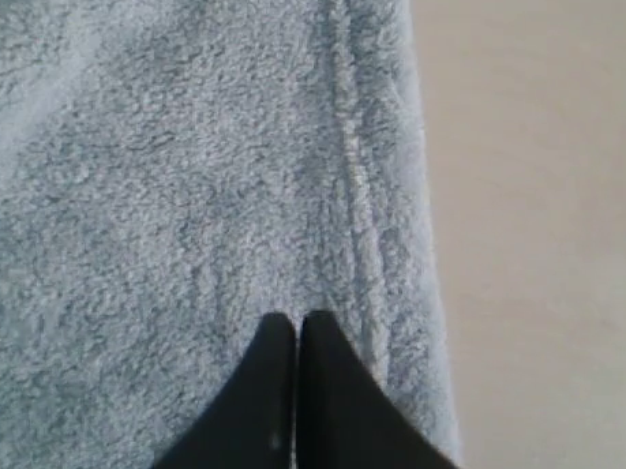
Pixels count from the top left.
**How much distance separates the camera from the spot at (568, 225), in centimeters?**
Somewhere near 18.2 cm.

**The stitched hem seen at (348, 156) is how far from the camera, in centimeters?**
The camera is 16.7 cm from the stitched hem seen at (348, 156).

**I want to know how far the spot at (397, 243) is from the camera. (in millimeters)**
Looks like 169 mm.

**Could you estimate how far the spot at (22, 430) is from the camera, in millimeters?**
Roughly 146 mm.

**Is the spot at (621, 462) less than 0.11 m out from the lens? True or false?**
false

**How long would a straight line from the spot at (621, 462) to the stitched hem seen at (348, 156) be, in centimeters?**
About 10.8 cm, straight-line.

